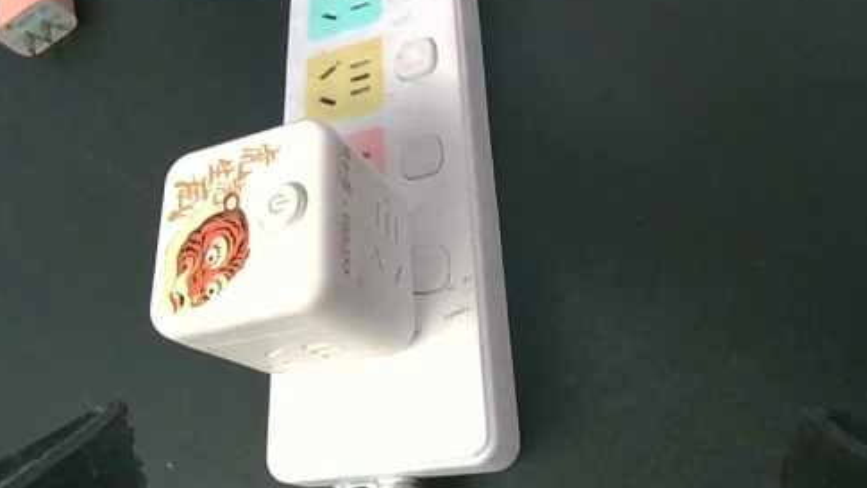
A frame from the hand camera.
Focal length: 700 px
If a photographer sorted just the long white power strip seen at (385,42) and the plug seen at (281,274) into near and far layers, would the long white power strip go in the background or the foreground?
The background.
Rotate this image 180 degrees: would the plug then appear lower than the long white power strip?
No.
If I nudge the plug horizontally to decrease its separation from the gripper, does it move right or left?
Right.
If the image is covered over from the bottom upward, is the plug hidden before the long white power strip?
Yes.
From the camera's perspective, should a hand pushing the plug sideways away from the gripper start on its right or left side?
Right.
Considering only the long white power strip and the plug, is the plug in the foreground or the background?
The foreground.
